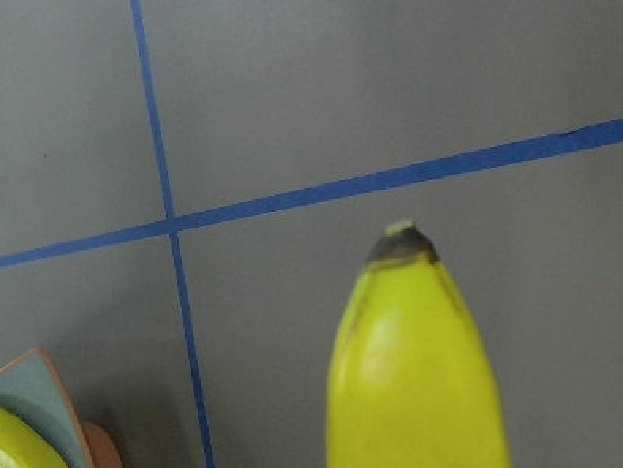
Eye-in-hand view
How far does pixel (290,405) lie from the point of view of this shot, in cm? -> Approximately 46.9 centimeters
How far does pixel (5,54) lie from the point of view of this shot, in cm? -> Approximately 67.5 centimeters
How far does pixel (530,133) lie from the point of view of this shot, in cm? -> Approximately 33.4 centimeters
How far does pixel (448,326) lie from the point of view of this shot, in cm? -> Approximately 14.5 centimeters
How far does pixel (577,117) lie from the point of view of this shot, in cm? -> Approximately 31.7 centimeters
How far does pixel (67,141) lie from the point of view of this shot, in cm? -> Approximately 61.9 centimeters
